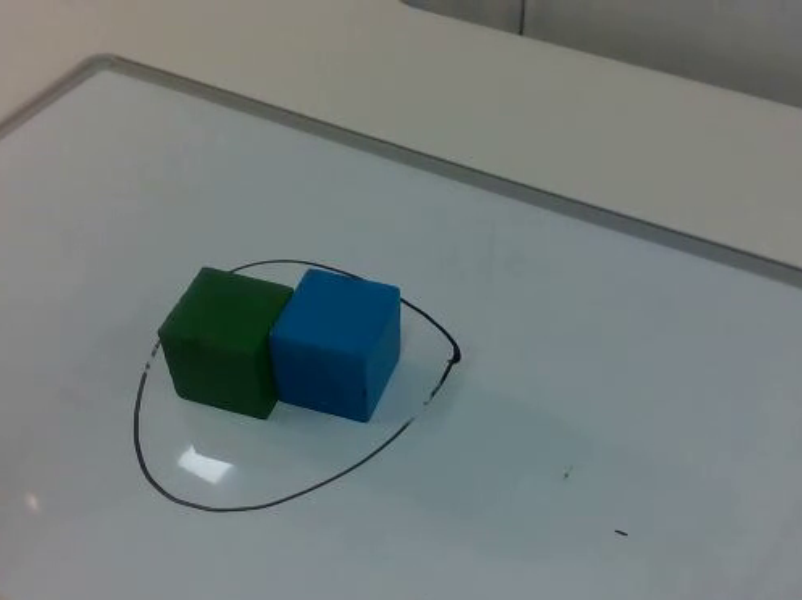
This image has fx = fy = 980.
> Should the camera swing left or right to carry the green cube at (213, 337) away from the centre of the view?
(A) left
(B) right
B
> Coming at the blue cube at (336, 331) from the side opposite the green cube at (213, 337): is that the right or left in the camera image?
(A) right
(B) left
A
